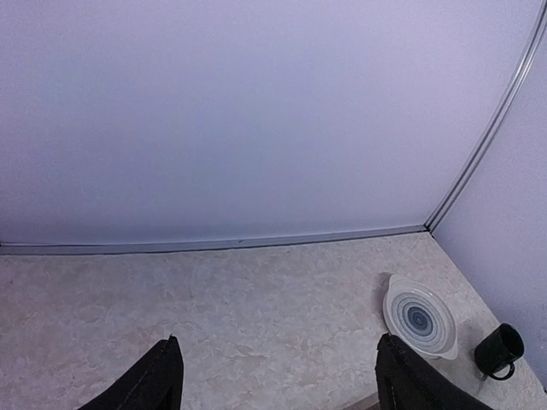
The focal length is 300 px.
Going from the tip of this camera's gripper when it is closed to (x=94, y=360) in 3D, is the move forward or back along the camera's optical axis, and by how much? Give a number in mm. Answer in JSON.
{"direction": "forward", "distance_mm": 221}

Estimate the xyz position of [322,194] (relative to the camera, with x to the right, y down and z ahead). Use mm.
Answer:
(100, -23, 623)

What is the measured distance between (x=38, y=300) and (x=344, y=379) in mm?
487

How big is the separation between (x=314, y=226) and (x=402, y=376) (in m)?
0.614

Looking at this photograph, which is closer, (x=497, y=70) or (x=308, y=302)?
(x=308, y=302)

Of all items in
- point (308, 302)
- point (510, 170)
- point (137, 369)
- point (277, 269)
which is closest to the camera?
point (137, 369)

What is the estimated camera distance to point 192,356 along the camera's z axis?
375 millimetres

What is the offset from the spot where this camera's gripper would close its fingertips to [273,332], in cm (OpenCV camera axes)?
(-0.4, 14.8, 35.1)

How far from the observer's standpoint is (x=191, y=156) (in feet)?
1.493

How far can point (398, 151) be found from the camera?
625mm

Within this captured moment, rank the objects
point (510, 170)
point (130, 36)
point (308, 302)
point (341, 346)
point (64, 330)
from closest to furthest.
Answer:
1. point (130, 36)
2. point (64, 330)
3. point (341, 346)
4. point (308, 302)
5. point (510, 170)

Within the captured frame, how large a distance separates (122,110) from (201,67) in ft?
0.405

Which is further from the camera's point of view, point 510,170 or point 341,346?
point 510,170

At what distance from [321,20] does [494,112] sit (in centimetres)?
61.9

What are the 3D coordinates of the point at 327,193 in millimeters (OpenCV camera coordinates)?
(111, -25, 626)

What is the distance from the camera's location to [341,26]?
1.296 ft

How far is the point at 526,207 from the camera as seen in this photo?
618mm

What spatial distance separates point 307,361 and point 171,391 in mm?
389

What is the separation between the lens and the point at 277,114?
1.516 feet

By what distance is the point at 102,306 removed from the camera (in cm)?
38.2

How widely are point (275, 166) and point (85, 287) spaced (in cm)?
37.8

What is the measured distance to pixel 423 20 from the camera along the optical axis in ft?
1.387

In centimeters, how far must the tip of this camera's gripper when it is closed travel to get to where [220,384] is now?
33.0

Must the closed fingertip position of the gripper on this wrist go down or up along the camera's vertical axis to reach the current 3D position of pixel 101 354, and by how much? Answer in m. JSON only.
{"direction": "down", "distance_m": 0.150}

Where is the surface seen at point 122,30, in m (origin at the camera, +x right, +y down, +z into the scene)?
(-0.187, -0.216, 0.296)

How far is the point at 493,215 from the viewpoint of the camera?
716 mm

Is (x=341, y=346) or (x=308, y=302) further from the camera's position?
(x=308, y=302)
